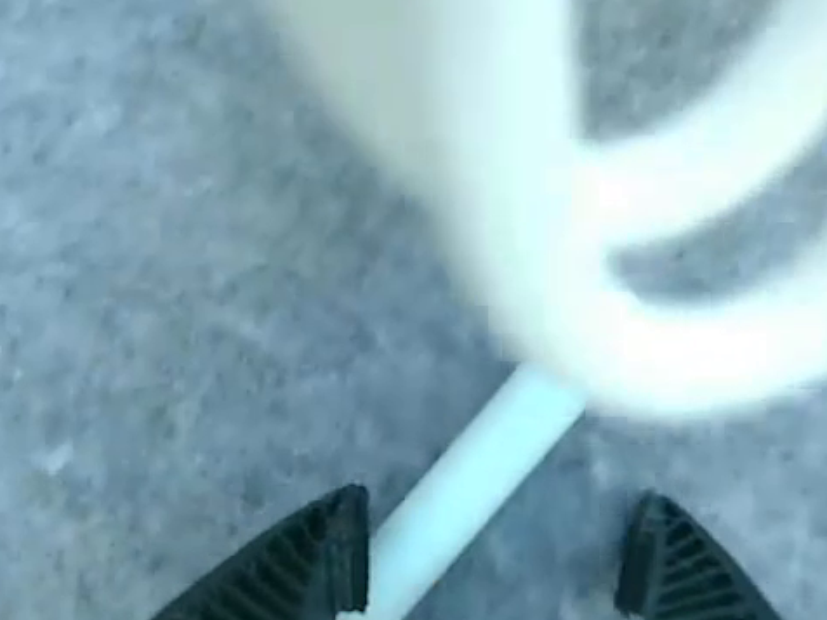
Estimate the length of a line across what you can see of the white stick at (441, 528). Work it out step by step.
True size ≈ 1.2 cm
Endpoints: (405, 497), (465, 548)
Size in pixels = √((465 − 405)² + (548 − 497)²) = 79 px
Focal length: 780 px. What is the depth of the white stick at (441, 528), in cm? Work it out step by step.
Depth = focal length × true size ÷ size in pixels = 780 × 1.2 ÷ 79 = 11.8 cm
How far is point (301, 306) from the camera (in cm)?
14.1
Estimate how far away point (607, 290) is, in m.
0.13
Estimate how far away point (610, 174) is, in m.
0.13
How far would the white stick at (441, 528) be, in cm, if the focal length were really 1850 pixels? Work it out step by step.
Depth = focal length × true size ÷ size in pixels = 1850 × 1.2 ÷ 79 = 28.1 cm
